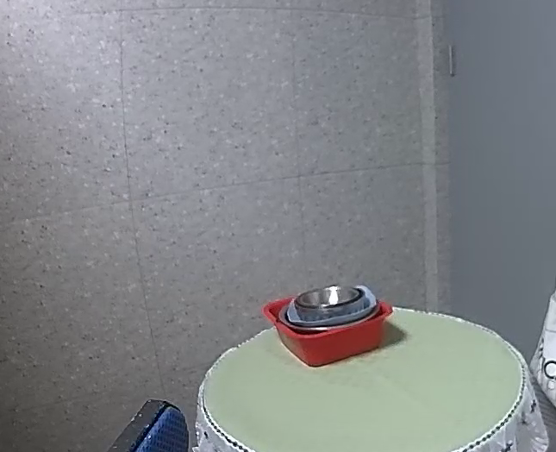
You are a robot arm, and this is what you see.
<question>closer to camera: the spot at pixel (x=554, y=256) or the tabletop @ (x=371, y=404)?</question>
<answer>the tabletop @ (x=371, y=404)</answer>
